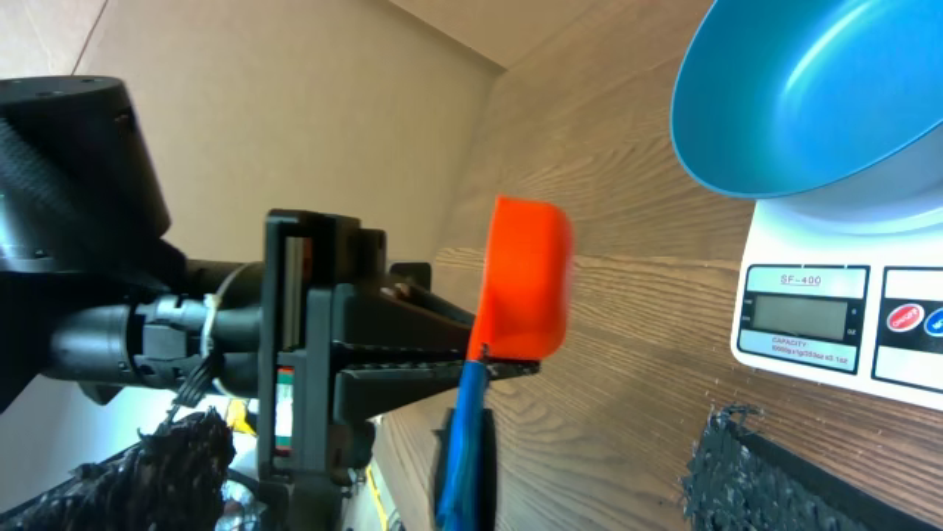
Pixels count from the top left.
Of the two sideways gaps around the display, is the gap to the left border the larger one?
Yes
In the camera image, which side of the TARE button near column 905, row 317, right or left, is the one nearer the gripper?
Left
